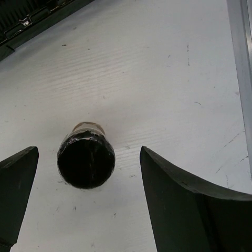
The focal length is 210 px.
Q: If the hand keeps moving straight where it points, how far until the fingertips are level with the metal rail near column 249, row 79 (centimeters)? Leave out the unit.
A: 12.6
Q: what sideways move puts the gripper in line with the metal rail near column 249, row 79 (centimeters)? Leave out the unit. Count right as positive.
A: 19.4
